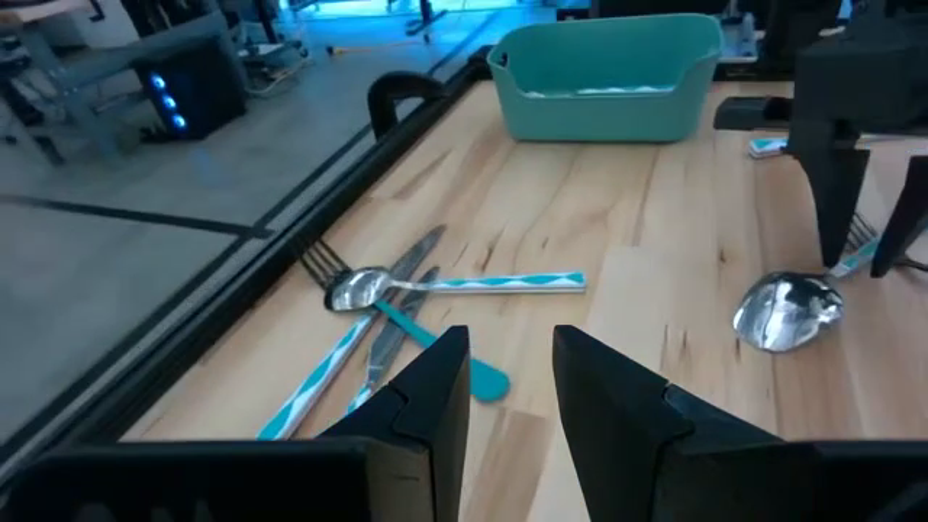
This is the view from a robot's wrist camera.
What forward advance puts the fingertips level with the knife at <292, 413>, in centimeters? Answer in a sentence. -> Moving straight along its axis, the tool tip reaches the level of the knife at <292, 413> after 10.8 cm.
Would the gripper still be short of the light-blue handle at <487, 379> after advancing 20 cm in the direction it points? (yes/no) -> no
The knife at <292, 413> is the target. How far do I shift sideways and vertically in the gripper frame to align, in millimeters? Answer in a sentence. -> The alignment correction needed for the knife at <292, 413> in the gripper frame is 104 mm to the left and 102 mm down.
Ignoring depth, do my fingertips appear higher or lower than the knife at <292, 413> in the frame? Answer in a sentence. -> The fingertips are higher in the frame.
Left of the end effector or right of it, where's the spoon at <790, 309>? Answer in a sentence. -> The spoon at <790, 309> lies to the gripper's right.
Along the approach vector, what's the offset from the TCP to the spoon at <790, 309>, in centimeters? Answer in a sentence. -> Along the tool axis, the spoon at <790, 309> sits beyond the tool tip by 13.5 cm.
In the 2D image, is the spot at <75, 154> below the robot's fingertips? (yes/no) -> No.
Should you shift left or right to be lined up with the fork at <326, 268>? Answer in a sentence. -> In the photo, the fork at <326, 268> is found to the left of the gripper.
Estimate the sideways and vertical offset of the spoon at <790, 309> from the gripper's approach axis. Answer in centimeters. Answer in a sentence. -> In the gripper's frame, pointing the fingers straight at the spoon at <790, 309> calls for a shift of 16.5 cm to the right and 5.4 cm down.
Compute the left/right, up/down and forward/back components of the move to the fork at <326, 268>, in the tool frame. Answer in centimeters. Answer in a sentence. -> Measured from the fingertips in the tool frame, the fork at <326, 268> lies 11.6 cm to the left, 6.5 cm down and 22.8 cm forward.
